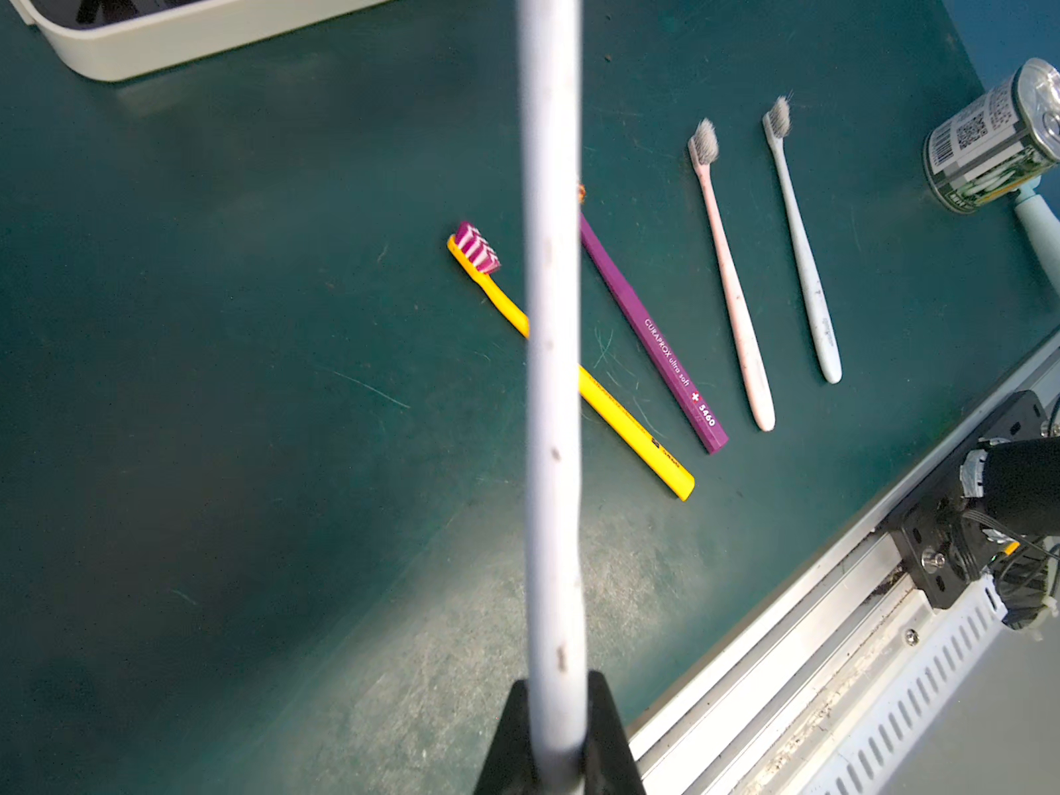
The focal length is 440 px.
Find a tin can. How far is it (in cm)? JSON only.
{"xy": [1000, 134], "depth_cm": 32.3}
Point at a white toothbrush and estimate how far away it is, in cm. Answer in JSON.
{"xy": [550, 344], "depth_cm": 6.4}
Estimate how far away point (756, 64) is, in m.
0.314
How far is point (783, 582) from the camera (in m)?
0.267
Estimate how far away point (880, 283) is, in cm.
32.8
